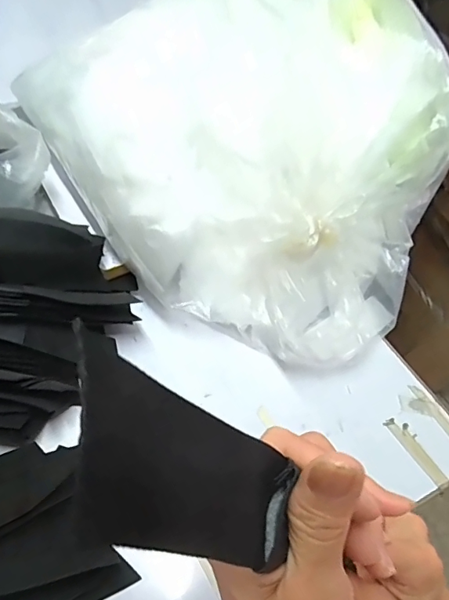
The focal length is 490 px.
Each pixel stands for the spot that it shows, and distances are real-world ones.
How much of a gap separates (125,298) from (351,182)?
0.788 feet

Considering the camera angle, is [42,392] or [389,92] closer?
[42,392]

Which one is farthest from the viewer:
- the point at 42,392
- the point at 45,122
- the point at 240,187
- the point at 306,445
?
the point at 45,122

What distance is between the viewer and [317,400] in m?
0.48

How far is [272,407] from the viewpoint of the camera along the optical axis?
472 millimetres

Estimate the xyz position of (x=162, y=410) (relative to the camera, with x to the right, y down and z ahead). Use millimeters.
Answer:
(-61, 110, 465)

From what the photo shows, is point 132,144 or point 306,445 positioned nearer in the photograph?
point 306,445

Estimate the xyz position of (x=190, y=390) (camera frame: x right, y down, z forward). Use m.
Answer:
(-0.035, 0.092, 0.479)

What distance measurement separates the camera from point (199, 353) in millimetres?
503

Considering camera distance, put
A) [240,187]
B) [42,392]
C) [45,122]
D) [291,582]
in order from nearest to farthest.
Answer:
[291,582]
[42,392]
[240,187]
[45,122]

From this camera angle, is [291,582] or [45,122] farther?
[45,122]

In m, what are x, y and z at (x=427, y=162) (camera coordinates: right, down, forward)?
(0.198, -0.130, 0.535)

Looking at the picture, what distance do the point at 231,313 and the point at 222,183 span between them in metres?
0.12

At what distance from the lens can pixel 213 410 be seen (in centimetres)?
46.9

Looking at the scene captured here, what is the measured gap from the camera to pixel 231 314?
50.7 centimetres

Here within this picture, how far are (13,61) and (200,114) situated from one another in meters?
0.43

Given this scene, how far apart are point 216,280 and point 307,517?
0.36 m

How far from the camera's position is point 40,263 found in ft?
1.53

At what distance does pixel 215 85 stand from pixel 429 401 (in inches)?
14.02

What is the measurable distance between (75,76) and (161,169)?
0.464 feet

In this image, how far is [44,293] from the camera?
1.478ft

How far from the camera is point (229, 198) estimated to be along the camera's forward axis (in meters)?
0.47

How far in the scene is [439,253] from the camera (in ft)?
3.24
